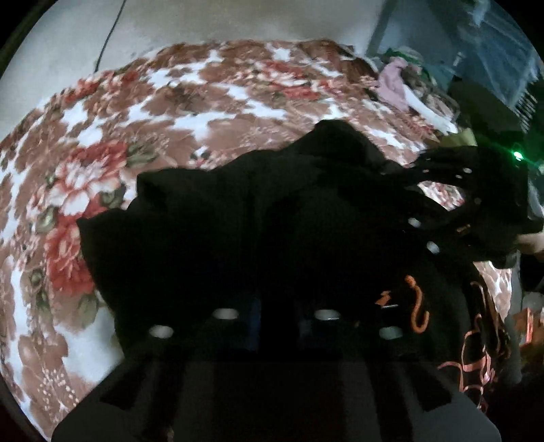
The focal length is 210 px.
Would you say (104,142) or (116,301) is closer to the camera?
(116,301)

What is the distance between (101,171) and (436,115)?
1203 millimetres

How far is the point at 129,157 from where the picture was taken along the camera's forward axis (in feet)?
0.833

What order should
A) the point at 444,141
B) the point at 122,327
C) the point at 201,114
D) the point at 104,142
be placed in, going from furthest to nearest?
the point at 444,141 > the point at 201,114 > the point at 104,142 > the point at 122,327

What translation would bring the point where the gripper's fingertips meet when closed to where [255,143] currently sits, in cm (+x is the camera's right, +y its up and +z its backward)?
(-3.4, 17.0, -19.8)

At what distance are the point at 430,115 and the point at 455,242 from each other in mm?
976

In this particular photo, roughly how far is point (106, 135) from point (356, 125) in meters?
0.572

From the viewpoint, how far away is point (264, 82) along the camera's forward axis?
1.645 feet

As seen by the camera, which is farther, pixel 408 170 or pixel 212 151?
pixel 212 151

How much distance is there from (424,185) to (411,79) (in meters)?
0.909

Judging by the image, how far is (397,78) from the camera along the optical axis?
73.1 centimetres

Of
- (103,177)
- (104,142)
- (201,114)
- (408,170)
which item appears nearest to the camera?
(408,170)

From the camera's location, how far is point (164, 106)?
1.169 ft

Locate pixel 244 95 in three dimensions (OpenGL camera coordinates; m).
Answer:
(-0.075, 0.313, -0.433)

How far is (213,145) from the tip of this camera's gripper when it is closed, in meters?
0.258

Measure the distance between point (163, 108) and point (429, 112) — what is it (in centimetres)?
107.7

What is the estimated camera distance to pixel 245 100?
1.369 ft

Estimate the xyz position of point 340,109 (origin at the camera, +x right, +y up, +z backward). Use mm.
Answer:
(181, 324, -502)

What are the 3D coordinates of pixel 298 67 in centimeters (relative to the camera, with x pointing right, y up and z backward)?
(8.3, 58.2, -60.9)

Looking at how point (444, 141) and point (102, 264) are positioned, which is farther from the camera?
point (444, 141)

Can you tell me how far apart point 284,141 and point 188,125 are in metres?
0.178

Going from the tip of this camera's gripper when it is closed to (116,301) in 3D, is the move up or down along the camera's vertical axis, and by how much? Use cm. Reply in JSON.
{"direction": "down", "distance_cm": 3.2}

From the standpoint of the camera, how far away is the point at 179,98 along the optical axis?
389 mm

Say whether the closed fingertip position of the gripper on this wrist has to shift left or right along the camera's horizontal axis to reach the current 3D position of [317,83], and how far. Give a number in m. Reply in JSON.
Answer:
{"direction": "right", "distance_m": 0.141}

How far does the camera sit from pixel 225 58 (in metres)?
0.504

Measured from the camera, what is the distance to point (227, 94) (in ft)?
1.386

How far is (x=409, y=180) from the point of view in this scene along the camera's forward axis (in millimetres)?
179
